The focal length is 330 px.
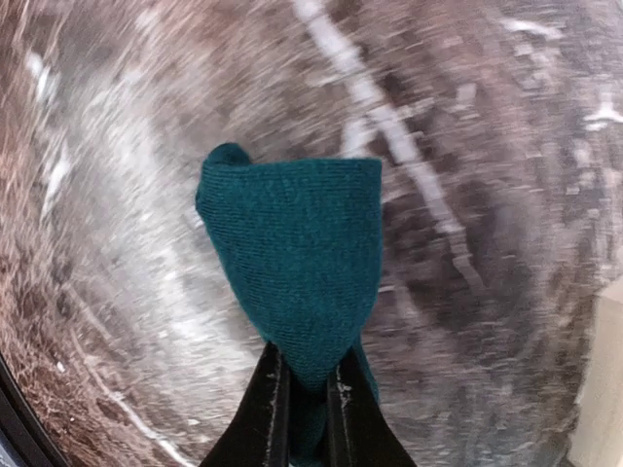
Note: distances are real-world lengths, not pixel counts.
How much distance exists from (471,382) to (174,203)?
162 mm

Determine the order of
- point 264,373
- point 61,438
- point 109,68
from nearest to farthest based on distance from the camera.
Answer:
point 264,373 < point 109,68 < point 61,438

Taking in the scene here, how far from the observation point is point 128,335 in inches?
4.90

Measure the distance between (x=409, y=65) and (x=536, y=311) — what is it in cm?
13.7

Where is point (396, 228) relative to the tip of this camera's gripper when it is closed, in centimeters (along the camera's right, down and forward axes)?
(3.6, -3.2, 4.7)

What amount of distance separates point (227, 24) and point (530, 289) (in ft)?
0.598

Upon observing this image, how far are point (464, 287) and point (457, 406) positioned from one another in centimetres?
6.8

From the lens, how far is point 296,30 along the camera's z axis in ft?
0.368

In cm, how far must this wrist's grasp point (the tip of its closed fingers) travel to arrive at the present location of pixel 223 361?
6.4

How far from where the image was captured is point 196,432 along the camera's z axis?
0.441 feet

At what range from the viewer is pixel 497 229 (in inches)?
5.20

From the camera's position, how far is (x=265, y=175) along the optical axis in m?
0.062

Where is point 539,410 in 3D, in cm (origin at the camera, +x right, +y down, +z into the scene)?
(15.3, 11.3, 15.6)

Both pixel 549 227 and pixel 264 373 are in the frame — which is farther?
pixel 549 227

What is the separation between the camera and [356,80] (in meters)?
0.117

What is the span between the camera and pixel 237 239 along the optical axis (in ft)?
0.217

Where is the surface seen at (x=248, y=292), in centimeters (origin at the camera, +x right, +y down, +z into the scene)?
(-1.1, 1.2, 6.9)

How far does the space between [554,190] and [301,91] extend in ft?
0.429

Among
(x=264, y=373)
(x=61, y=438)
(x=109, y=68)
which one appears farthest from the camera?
(x=61, y=438)

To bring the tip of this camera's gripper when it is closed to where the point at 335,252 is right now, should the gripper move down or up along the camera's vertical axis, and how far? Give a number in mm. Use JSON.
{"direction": "up", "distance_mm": 26}

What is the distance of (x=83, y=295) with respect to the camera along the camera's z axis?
120 millimetres

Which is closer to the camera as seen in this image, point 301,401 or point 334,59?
point 301,401

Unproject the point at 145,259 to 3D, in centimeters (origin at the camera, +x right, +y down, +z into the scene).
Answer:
(-6.1, 1.0, 12.0)

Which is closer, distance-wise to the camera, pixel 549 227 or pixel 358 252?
pixel 358 252

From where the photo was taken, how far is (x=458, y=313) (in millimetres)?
137

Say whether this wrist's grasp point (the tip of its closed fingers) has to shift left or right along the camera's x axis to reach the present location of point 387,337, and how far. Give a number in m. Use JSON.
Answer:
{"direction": "right", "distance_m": 0.036}
